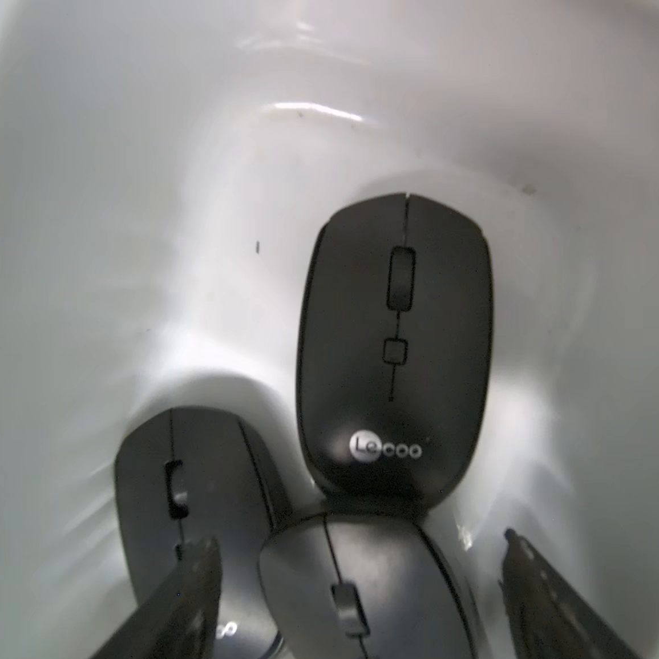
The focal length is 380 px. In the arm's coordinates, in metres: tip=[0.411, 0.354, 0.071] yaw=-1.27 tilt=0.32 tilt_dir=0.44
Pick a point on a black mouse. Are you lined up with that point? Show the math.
Black mouse: pixel (366, 599)
Where the gripper would land: (364, 537)
Gap right in the picture ≈ 0.001 m
Gap up in the picture ≈ -0.016 m
Picture right, in the arm's axes = (cos(yaw), sin(yaw)) = (cos(-1.27), sin(-1.27)) = (0.296, -0.955)
Picture up, in the arm's axes = (-sin(yaw), cos(yaw)) = (0.955, 0.296)
Move = gap right · picture right + gap up · picture up = 0.001 · (0.296, -0.955) + (-0.016) · (0.955, 0.296) = (-0.015, -0.006) m
New position = tip + move = (0.411, 0.354) + (-0.015, -0.006) = (0.396, 0.348) m
Length of the move = √((-0.015)² + (-0.006)²) = 0.016 m
Lined up (within 0.02 m)? 0.016 < 0.02, so yes
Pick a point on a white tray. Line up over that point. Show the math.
White tray: pixel (59, 177)
Where the gripper would land: (364, 537)
Gap right in the picture ≈ -0.071 m
Gap up in the picture ≈ 0.085 m
Picture right, in the arm's axes = (cos(yaw), sin(yaw)) = (cos(-1.27), sin(-1.27)) = (0.296, -0.955)
Picture up, in the arm's axes = (-sin(yaw), cos(yaw)) = (0.955, 0.296)
Move = gap right · picture right + gap up · picture up = -0.071 · (0.296, -0.955) + 0.085 · (0.955, 0.296) = (0.060, 0.093) m
New position = tip + move = (0.411, 0.354) + (0.060, 0.093) = (0.471, 0.447) m
Length of the move = √(0.060² + 0.093²) = 0.111 m
Already lined up (within 0.02 m)? 0.111 ≥ 0.02, so no
